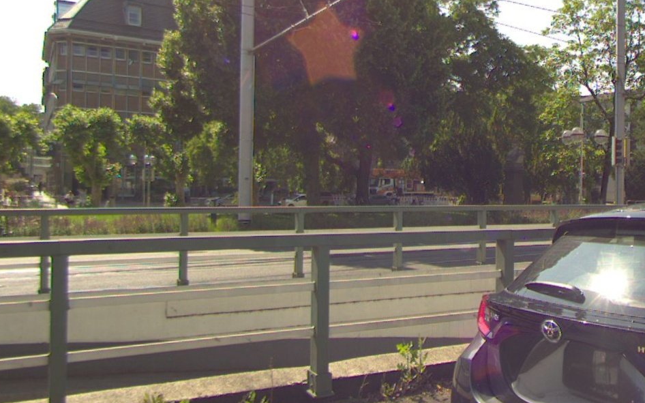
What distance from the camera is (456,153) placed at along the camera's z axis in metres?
50.5

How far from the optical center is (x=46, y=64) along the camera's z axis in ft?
259

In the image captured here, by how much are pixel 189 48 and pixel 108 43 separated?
165 ft

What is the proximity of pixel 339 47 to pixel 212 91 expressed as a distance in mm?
4853

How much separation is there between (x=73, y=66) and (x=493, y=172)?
4295cm

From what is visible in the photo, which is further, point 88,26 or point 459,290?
point 88,26

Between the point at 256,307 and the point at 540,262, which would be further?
the point at 256,307

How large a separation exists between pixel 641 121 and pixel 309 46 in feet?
73.0

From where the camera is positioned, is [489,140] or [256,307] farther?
[489,140]

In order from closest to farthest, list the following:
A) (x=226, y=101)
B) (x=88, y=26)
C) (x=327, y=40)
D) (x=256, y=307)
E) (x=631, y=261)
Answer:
(x=631, y=261)
(x=256, y=307)
(x=327, y=40)
(x=226, y=101)
(x=88, y=26)

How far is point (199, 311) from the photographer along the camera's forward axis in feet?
27.9

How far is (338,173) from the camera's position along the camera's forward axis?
164ft

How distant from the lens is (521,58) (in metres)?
38.9

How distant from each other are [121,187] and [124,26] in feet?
54.1

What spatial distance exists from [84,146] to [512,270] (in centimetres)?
4881

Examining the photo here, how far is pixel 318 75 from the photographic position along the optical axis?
24.7m

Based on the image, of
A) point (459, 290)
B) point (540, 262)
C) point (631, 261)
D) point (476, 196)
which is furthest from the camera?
point (476, 196)

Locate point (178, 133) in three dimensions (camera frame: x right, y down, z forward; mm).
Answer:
(-5095, -2382, 25346)

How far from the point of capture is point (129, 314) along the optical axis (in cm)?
819

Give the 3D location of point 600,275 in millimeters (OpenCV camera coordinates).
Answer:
(873, 225, 2017)

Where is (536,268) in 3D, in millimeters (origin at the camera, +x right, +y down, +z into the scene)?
(729, 220, 2218)

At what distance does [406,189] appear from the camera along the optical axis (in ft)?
252

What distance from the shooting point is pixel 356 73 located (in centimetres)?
2263
